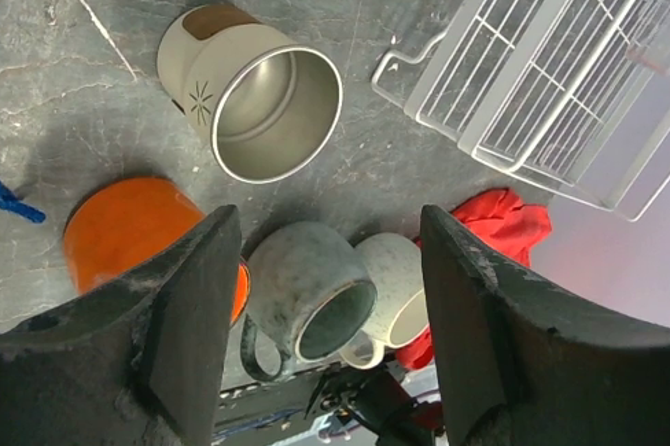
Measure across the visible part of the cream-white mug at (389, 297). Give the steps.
Physical span ≈ 12.5 cm
Edges: (379, 363), (399, 235)
Span in pixels = sqrt((399 - 379)^2 + (363 - 235)^2) = 130 px
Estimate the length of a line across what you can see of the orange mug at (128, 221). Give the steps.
Physical span ≈ 7.4 cm
Edges: (65, 256), (181, 194)
Span in pixels = sqrt((181 - 65)^2 + (256 - 194)^2) = 132 px
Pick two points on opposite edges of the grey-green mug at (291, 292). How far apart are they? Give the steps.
Physical span ≈ 10.5 cm
Edges: (264, 240), (325, 355)
Span in pixels = sqrt((325 - 264)^2 + (355 - 240)^2) = 130 px
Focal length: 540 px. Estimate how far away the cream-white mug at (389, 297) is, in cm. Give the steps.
Depth = focal length * physical span / span in pixels = 540 * 12.5 / 130 = 51.9 cm
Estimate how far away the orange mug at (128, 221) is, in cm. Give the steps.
Depth = focal length * physical span / span in pixels = 540 * 7.4 / 132 = 30.3 cm
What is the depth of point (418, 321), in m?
0.523
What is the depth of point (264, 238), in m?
0.442
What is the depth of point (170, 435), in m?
0.084
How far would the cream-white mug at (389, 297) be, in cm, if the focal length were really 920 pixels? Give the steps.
Depth = focal length * physical span / span in pixels = 920 * 12.5 / 130 = 88.5 cm
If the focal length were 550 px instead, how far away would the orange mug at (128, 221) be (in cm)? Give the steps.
Depth = focal length * physical span / span in pixels = 550 * 7.4 / 132 = 30.8 cm
